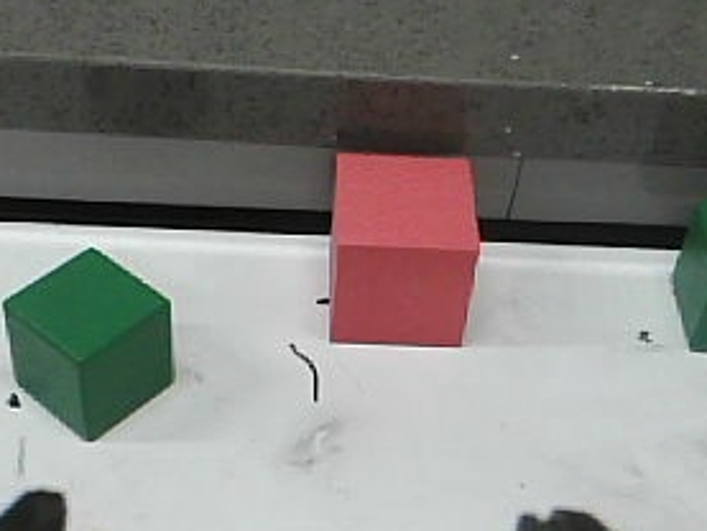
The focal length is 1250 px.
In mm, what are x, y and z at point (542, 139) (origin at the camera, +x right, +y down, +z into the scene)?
(84, -56, 563)

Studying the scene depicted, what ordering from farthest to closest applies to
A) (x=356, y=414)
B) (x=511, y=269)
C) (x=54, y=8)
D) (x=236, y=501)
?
(x=511, y=269) > (x=54, y=8) > (x=356, y=414) > (x=236, y=501)

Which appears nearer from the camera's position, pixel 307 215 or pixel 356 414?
pixel 356 414

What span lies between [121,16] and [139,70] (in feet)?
0.12

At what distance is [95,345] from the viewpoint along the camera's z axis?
47.7 cm

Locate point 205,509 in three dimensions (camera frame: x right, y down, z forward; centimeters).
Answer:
(-5.8, 9.5, 48.4)

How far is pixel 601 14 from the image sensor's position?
0.59 metres

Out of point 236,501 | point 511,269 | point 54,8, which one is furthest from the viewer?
point 511,269

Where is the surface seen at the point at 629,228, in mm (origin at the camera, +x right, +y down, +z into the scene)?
(134, -18, 616)

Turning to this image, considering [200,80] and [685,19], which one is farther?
[685,19]

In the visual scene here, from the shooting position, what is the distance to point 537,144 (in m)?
0.57

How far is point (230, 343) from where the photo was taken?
0.55 metres

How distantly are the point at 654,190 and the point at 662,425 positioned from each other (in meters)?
0.12

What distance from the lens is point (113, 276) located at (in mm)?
504

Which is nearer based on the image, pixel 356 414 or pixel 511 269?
pixel 356 414

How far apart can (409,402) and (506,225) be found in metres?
0.12

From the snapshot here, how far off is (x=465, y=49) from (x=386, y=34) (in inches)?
1.41

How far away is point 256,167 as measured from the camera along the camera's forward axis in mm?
586

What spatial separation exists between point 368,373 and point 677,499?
0.14 metres

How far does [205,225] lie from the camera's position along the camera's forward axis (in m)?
0.61

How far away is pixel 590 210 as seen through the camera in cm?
60.7

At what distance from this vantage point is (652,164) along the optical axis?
0.58 metres

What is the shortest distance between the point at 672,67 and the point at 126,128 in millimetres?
243
